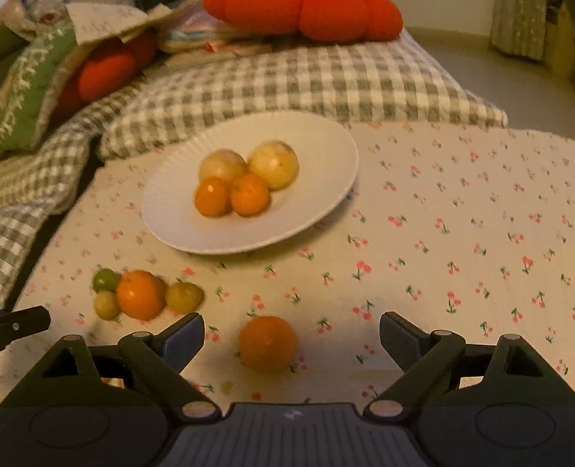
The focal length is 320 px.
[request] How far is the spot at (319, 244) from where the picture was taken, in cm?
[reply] 27.1
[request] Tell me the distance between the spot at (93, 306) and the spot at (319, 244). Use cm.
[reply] 23.1
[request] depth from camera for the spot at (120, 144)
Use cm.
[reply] 43.0
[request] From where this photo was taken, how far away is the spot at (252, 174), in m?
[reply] 0.303
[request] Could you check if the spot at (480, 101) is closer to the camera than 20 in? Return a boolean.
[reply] true
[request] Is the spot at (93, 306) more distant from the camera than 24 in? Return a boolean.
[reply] false
